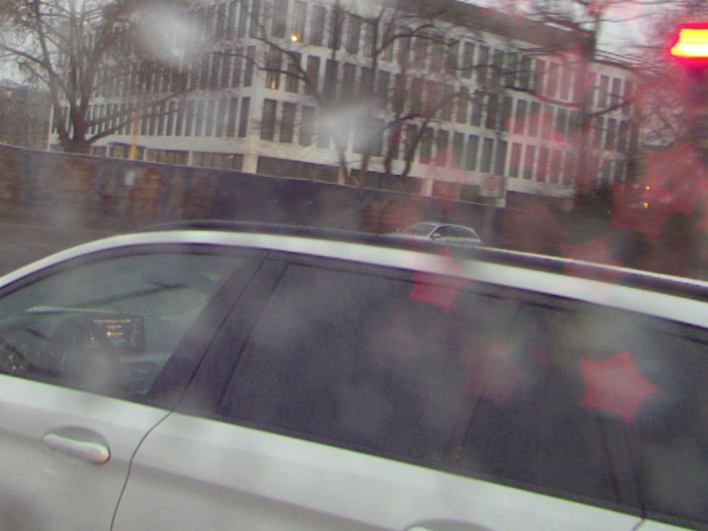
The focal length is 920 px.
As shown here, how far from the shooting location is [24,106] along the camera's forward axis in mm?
64781

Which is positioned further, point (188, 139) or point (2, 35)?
point (188, 139)

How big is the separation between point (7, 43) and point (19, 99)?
21.1ft

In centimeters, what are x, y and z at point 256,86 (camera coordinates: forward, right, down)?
(6929, -757, -1316)

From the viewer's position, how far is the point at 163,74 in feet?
99.1

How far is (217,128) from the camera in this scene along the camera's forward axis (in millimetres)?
73729

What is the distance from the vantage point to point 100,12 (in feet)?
162

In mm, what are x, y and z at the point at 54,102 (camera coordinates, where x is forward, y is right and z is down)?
(59029, -20173, -10567)

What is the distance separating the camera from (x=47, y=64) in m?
59.3

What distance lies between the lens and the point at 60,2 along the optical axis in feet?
160

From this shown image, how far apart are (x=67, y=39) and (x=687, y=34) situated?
51.6 meters

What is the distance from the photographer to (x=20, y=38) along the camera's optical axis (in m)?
50.6

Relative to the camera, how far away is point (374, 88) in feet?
124

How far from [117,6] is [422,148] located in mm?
24614

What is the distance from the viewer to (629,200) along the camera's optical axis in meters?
24.1

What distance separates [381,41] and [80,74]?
2743cm

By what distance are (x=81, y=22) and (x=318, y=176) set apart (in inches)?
1174

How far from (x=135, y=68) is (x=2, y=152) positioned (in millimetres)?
7253

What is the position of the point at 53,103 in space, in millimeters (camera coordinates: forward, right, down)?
(59011, -20210, -10403)
